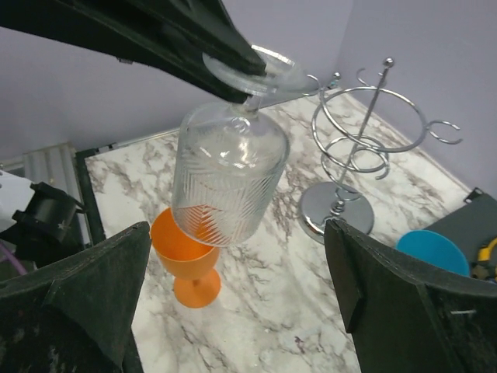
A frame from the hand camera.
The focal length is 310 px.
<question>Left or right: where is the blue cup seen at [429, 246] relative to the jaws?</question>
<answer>Right</answer>
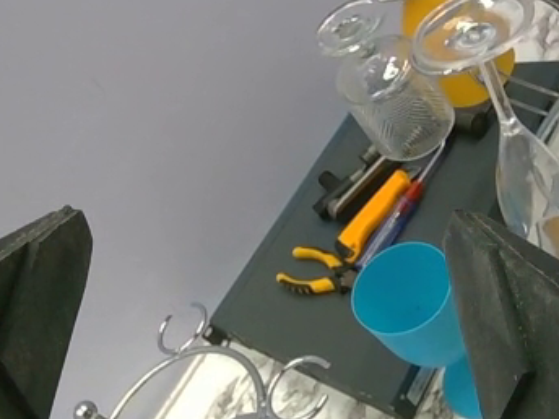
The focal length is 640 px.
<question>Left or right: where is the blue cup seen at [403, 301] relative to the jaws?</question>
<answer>Right</answer>
